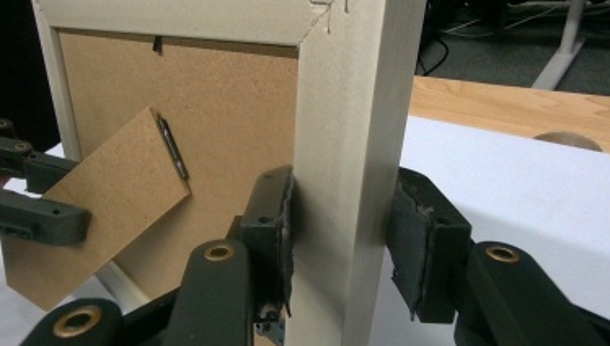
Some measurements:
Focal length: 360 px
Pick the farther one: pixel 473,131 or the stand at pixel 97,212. pixel 473,131
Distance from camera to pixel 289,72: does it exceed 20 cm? no
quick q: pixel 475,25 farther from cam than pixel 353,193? yes
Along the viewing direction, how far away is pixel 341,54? roughly 7.8 cm
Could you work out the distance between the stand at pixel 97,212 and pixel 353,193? roughly 16.3 cm
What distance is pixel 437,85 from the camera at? roughly 39.2 cm
